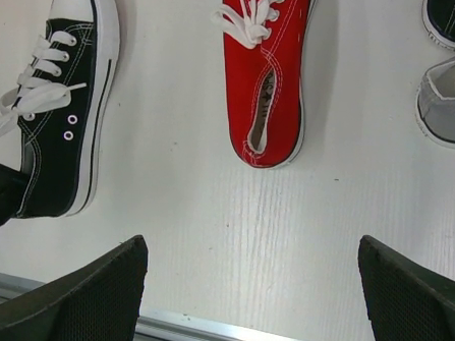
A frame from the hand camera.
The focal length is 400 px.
Q1. To shift the view from the black sneaker near (69, 95) toward the red sneaker near (268, 44), should the camera pan right or left?
A1. Right

Q2. Horizontally speaking, is the black sneaker near (69, 95) between the red sneaker near (268, 44) and the left edge of the image?
A2. Yes

